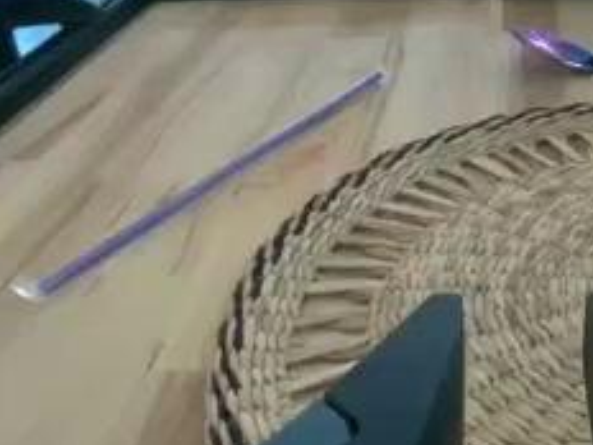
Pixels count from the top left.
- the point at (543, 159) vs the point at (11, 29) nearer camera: point at (543, 159)
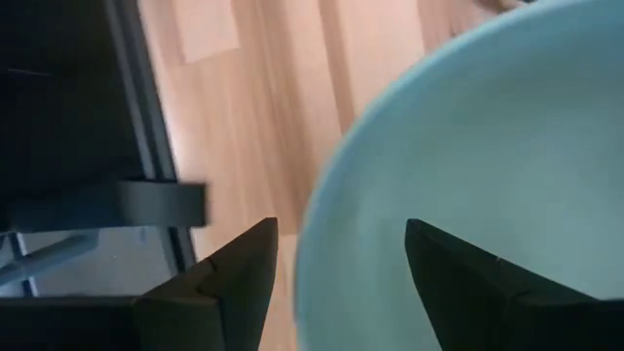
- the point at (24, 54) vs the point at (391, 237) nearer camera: point at (391, 237)
